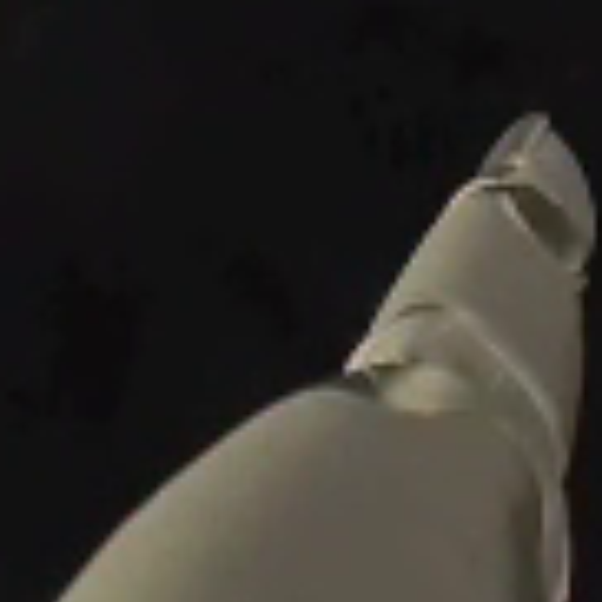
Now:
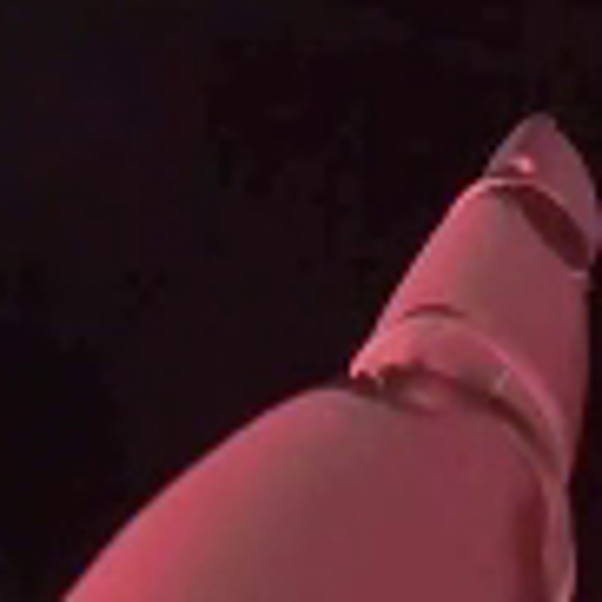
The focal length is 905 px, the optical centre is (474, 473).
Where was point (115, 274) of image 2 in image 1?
[137, 211]
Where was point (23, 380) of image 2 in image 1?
[43, 311]
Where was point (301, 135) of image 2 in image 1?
[324, 81]
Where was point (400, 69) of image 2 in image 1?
[423, 21]
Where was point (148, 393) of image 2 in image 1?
[168, 328]
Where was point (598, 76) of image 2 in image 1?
out of view
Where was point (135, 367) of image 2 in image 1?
[155, 302]
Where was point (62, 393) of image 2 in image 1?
[82, 325]
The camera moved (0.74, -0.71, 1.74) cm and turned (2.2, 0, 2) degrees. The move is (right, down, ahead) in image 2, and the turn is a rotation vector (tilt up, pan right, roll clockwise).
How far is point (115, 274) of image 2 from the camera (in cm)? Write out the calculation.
In image 1: (137, 211)
Lens distortion: too large to triangulate
Depth: about 69.2 cm
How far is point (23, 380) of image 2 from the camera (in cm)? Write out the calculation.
In image 1: (43, 311)
Lens distortion: too large to triangulate
Depth: about 69.5 cm
